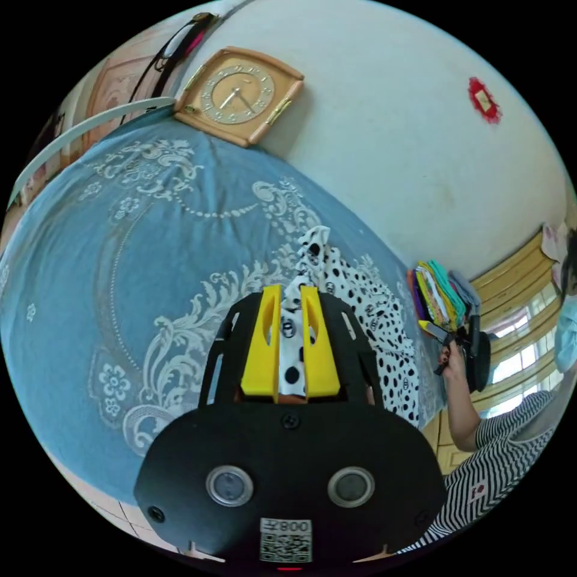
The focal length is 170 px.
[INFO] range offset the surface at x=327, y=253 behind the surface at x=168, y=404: 16.3 inches
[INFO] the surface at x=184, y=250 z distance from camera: 13.5 inches
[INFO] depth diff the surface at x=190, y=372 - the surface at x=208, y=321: -2.4 inches
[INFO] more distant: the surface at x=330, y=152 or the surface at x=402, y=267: The surface at x=402, y=267
